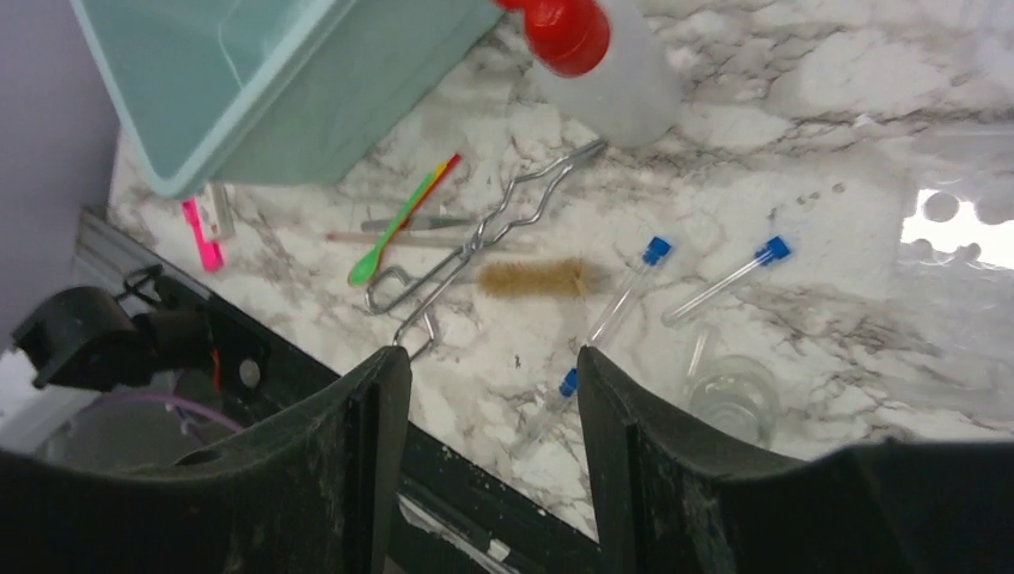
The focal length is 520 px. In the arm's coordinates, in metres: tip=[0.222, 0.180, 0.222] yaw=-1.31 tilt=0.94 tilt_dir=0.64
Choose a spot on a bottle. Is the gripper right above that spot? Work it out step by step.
Bottle: at (606, 80)
Where the gripper would land: (653, 311)
Gap right in the image ≈ 0.003 m
Gap up in the image ≈ 0.112 m
Image right, in the arm's axes = (cos(yaw), sin(yaw)) = (cos(-1.31), sin(-1.31)) = (0.258, -0.966)
Image up, in the arm's axes = (-sin(yaw), cos(yaw)) = (0.966, 0.258)
Move = gap right × image right + gap up × image up = 0.003 × (0.258, -0.966) + 0.112 × (0.966, 0.258) = (0.109, 0.026) m
New position = tip + move = (0.222, 0.180) + (0.109, 0.026) = (0.331, 0.206) m
Distance to move = √(0.109² + 0.026²) = 0.112 m
Lined up (within 0.02 m)? 0.112 ≥ 0.02, so no
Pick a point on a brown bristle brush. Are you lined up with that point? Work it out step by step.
Brown bristle brush: at (564, 278)
Where the gripper would land: (653, 311)
Gap right in the image ≈ -0.060 m
Gap up in the image ≈ 0.021 m
Image right, in the arm's axes = (cos(yaw), sin(yaw)) = (cos(-1.31), sin(-1.31)) = (0.258, -0.966)
Image up, in the arm's axes = (-sin(yaw), cos(yaw)) = (0.966, 0.258)
Move = gap right × image right + gap up × image up = -0.060 × (0.258, -0.966) + 0.021 × (0.966, 0.258) = (0.005, 0.063) m
New position = tip + move = (0.222, 0.180) + (0.005, 0.063) = (0.227, 0.243) m
Distance to move = √(0.005² + 0.063²) = 0.063 m
Lined up (within 0.02 m)? 0.063 ≥ 0.02, so no
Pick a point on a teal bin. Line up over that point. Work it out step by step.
Teal bin: at (262, 86)
Where the gripper would land: (653, 311)
Gap right in the image ≈ -0.180 m
Gap up in the image ≈ 0.130 m
Image right, in the arm's axes = (cos(yaw), sin(yaw)) = (cos(-1.31), sin(-1.31)) = (0.258, -0.966)
Image up, in the arm's axes = (-sin(yaw), cos(yaw)) = (0.966, 0.258)
Move = gap right × image right + gap up × image up = -0.180 × (0.258, -0.966) + 0.130 × (0.966, 0.258) = (0.079, 0.207) m
New position = tip + move = (0.222, 0.180) + (0.079, 0.207) = (0.301, 0.387) m
Distance to move = √(0.079² + 0.207²) = 0.222 m
Lined up already (within 0.02 m)? 0.222 ≥ 0.02, so no
